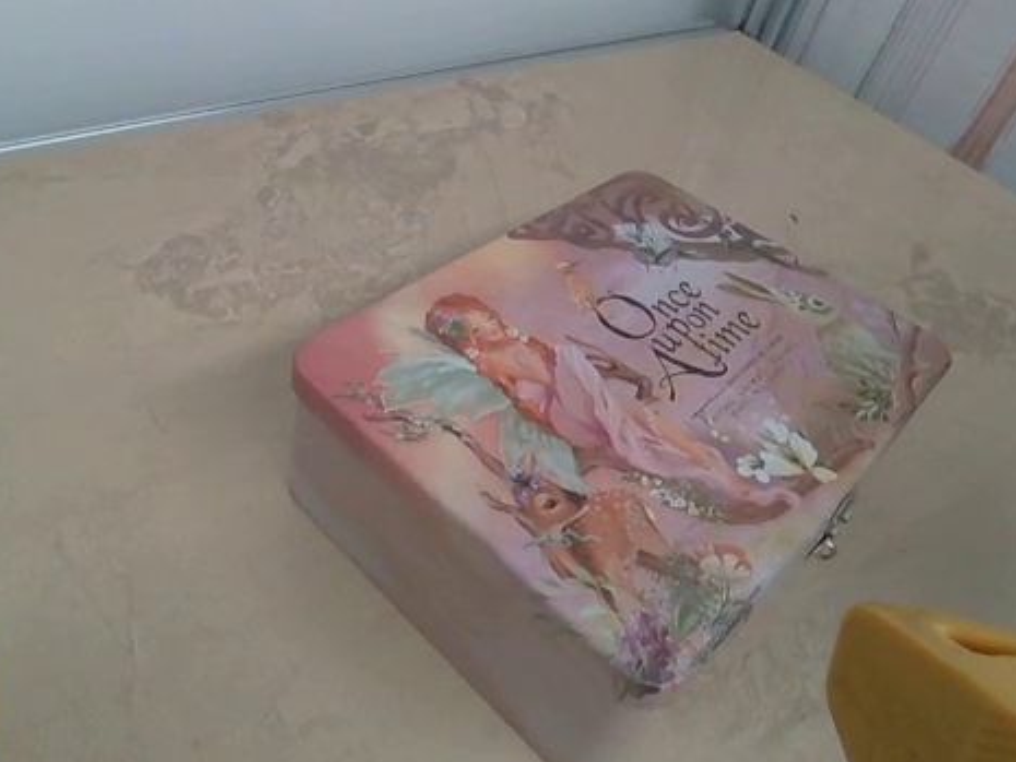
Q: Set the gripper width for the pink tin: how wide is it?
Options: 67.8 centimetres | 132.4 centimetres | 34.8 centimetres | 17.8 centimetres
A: 17.8 centimetres
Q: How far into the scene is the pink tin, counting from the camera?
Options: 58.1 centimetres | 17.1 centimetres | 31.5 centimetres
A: 31.5 centimetres
